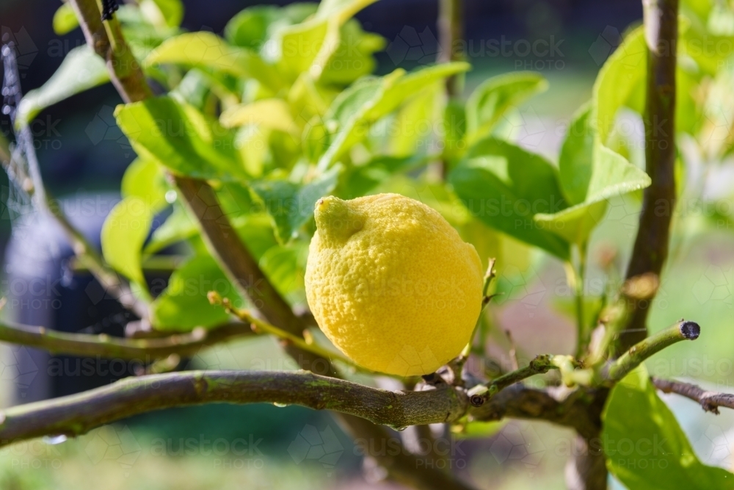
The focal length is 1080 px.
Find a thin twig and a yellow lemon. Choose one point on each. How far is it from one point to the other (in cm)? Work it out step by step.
Thin twig: at (649, 349), depth ≈ 40.4 cm
Yellow lemon: at (392, 283), depth ≈ 40.1 cm
Gap across the image ≈ 9.9 cm
Depth gap = 40.4 − 40.1 = 0.3 cm
Distance = √(gap across the image² + depth gap²) = √(9.9² + 0.3²) = 9.9 cm
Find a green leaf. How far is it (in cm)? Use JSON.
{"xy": [376, 105], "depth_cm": 50.0}
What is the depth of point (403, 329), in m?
0.405
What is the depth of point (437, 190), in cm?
60.2
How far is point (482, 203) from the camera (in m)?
0.527
